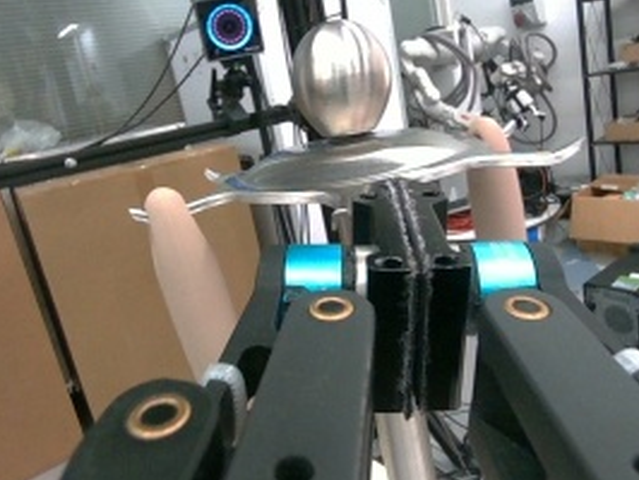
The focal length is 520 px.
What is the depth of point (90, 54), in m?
2.225
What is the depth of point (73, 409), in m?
1.712
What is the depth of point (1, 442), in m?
1.588
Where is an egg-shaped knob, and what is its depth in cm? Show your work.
Location: (342, 73)
Edge pixels: (342, 18), (342, 135)
Size in the image = 135 − 18 = 117 px
Real size ≈ 3.6 cm
Distance from the camera = focal length × real size ÷ size in the image = 520 × 3.6 ÷ 117 = 16.0 cm
